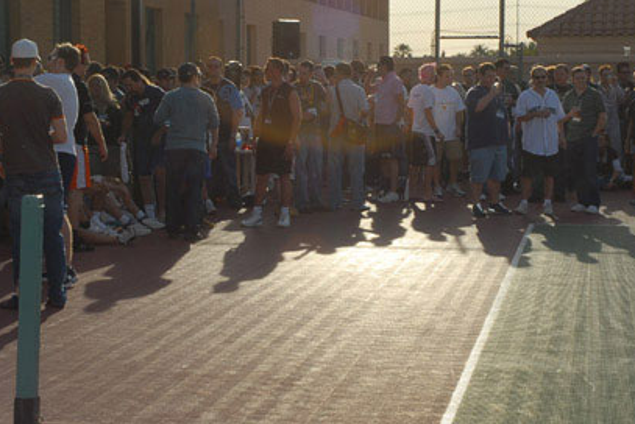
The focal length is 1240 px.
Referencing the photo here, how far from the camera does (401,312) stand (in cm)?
915

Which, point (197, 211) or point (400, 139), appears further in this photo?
point (400, 139)

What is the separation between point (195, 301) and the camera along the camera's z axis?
31.5 ft

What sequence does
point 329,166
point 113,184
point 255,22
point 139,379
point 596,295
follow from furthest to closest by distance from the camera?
1. point 255,22
2. point 329,166
3. point 113,184
4. point 596,295
5. point 139,379

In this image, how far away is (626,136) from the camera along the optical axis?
17.9 meters

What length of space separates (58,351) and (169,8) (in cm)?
1368

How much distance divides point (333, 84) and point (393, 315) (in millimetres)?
8694

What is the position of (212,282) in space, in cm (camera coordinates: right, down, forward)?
(-88, 60, 1049)

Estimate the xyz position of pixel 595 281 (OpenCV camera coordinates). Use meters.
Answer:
(2.36, 0.59, 10.57)

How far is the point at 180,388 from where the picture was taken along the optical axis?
271 inches

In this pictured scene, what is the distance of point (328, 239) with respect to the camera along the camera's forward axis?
1341 centimetres

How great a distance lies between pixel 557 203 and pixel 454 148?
164cm

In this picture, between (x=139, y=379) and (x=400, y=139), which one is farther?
(x=400, y=139)

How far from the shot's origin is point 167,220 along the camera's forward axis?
13330 millimetres

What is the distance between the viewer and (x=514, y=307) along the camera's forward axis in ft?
30.6

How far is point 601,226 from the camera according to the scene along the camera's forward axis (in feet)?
47.6

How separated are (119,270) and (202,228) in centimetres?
290

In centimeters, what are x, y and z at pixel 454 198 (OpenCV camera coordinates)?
(200, -19, 1802)

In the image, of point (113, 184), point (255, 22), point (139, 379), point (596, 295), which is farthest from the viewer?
point (255, 22)

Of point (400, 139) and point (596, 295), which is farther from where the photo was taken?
point (400, 139)

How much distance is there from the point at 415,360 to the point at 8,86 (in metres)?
3.79

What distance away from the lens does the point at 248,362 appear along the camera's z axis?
7514 millimetres

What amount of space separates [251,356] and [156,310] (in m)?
1.73
